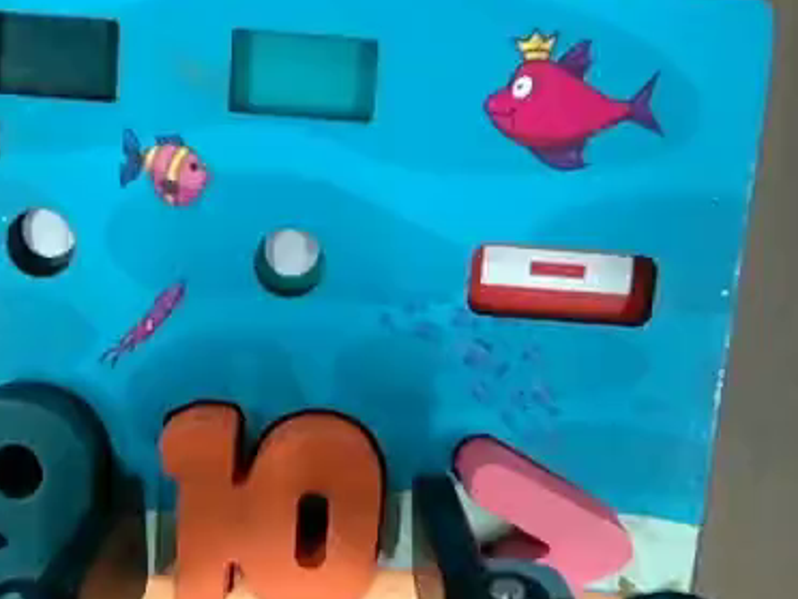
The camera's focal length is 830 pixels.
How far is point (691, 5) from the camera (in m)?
0.146
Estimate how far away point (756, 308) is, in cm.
15.6
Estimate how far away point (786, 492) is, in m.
0.161
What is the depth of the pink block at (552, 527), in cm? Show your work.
Physical size ~ 3.6 cm
Edge pixels: (455, 471), (622, 568)
Apparent size = sqrt((622 - 455)**2 + (568 - 471)**2) = 193 px
Depth = focal length * physical size / apparent size = 830 * 3.6 / 193 = 15.5 cm
